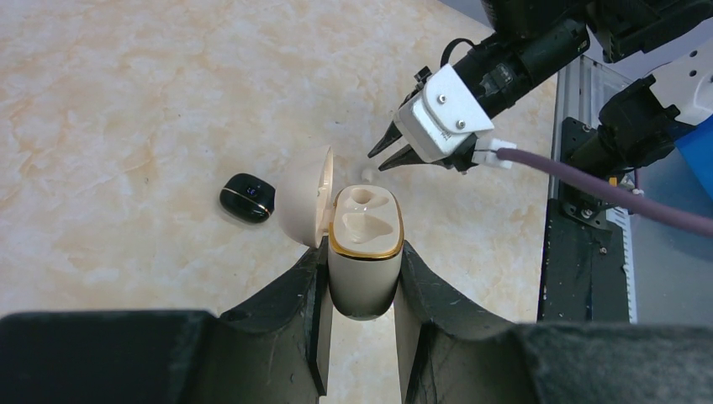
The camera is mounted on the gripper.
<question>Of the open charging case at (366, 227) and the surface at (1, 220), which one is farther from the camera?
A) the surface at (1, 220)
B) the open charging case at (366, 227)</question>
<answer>A</answer>
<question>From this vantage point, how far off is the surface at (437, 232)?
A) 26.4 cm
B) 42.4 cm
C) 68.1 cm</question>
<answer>B</answer>
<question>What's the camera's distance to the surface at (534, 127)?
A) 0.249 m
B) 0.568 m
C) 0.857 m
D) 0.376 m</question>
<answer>B</answer>
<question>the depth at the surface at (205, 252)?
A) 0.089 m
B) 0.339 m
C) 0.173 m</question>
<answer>B</answer>
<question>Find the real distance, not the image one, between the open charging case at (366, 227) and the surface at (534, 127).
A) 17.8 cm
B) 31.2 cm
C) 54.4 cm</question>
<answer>C</answer>
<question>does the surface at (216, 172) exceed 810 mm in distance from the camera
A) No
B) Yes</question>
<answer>A</answer>
